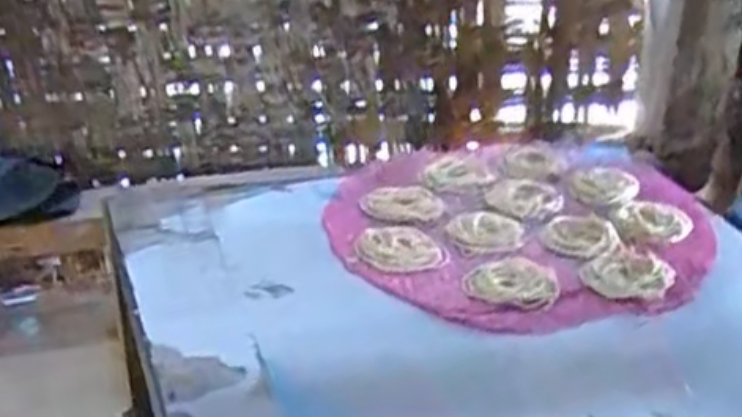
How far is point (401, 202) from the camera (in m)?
0.871
